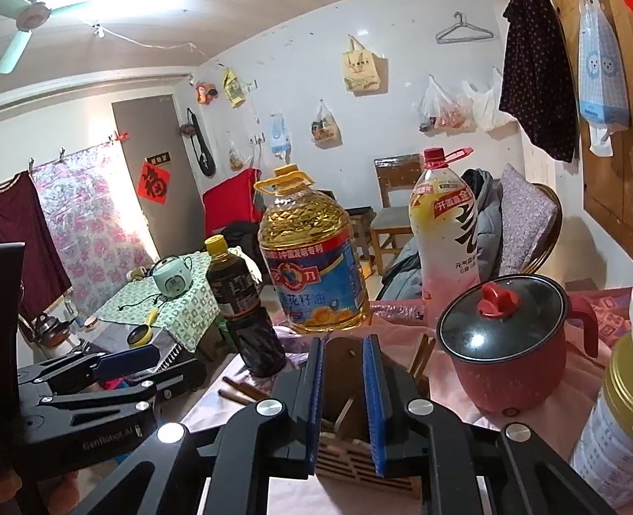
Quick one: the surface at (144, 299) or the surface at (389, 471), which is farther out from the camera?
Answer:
The surface at (144, 299)
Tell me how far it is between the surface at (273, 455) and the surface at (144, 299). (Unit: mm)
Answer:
2053 mm
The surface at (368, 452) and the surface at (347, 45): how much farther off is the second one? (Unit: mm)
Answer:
1820 mm
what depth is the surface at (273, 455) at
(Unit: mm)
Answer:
71 mm
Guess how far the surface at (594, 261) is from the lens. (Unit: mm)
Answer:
768 mm
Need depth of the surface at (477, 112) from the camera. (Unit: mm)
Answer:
1861 mm
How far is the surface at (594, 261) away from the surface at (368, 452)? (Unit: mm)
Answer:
1039 mm
